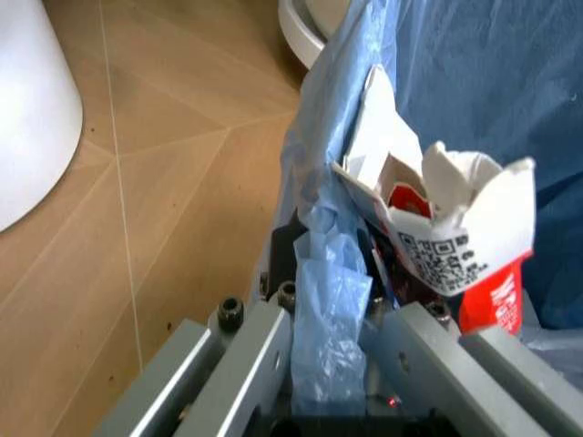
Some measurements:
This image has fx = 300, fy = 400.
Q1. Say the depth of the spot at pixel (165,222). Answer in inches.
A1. Approx. 18.9 in.

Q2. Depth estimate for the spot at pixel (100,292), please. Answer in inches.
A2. Approx. 16.6 in.

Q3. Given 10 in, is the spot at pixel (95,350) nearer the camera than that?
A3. No.

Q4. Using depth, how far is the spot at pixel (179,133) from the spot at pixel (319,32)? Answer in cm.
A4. Approx. 29.9 cm.

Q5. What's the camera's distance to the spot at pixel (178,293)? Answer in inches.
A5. Approx. 17.3 in.

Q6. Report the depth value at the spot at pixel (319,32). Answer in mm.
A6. Approx. 554 mm.

